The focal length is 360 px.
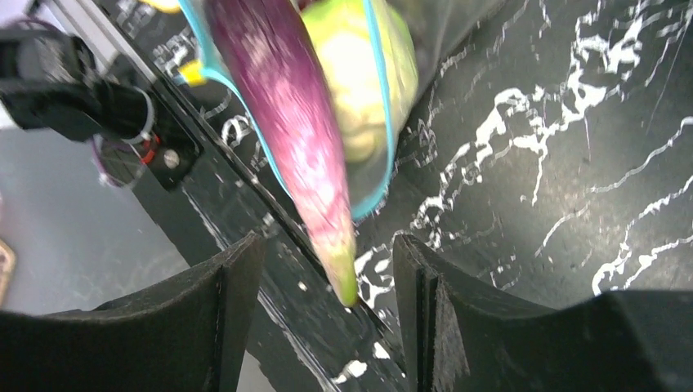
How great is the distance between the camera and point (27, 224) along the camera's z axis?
52.3 cm

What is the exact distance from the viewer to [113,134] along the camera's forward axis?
38.2 cm

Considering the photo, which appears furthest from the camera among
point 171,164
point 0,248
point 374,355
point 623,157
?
point 0,248

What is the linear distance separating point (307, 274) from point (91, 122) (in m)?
0.259

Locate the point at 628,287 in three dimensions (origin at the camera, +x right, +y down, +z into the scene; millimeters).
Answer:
(197, 61, 245)

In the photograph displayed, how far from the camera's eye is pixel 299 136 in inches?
6.09

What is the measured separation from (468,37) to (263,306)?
1.027 feet

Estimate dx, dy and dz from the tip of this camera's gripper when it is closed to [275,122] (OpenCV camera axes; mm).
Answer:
(-23, -51, 7)

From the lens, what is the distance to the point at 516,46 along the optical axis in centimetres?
27.8

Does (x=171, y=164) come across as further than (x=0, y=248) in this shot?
No

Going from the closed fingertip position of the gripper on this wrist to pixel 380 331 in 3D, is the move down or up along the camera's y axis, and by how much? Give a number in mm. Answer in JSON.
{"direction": "down", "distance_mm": 100}

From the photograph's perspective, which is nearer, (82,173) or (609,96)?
(609,96)

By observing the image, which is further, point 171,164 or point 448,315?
point 171,164

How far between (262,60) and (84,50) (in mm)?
298

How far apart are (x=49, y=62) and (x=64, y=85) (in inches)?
0.93

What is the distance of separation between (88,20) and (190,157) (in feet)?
0.929

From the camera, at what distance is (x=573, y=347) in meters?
0.040

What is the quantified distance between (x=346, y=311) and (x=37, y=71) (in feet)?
1.112

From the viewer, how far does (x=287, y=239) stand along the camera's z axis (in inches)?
13.94

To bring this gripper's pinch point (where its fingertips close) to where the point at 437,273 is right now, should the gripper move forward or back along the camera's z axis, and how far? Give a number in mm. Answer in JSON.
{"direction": "back", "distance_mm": 54}

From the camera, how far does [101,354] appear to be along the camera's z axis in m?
0.049

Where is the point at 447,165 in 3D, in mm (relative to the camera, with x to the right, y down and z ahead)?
(84, -29, 295)

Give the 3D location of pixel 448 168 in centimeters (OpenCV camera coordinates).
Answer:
(8.4, -2.6, 29.5)

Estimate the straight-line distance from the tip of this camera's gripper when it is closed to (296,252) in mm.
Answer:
208

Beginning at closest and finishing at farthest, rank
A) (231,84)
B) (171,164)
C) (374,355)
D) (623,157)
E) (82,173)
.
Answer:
(231,84), (623,157), (374,355), (171,164), (82,173)

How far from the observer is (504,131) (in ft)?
0.916

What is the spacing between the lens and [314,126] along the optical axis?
0.156 metres
